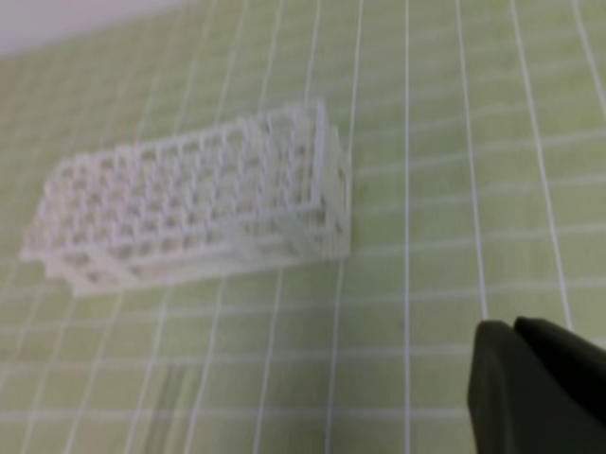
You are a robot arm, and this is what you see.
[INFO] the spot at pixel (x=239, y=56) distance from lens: 62 cm
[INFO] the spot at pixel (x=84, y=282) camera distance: 48 cm
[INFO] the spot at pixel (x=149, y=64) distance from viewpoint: 68 cm
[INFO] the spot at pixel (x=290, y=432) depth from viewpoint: 36 cm
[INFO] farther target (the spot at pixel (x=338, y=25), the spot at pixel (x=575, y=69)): The spot at pixel (x=338, y=25)
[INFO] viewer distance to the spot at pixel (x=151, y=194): 44 cm
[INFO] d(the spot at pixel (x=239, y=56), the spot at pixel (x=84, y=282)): 30 cm
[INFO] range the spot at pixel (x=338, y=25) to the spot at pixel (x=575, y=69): 24 cm
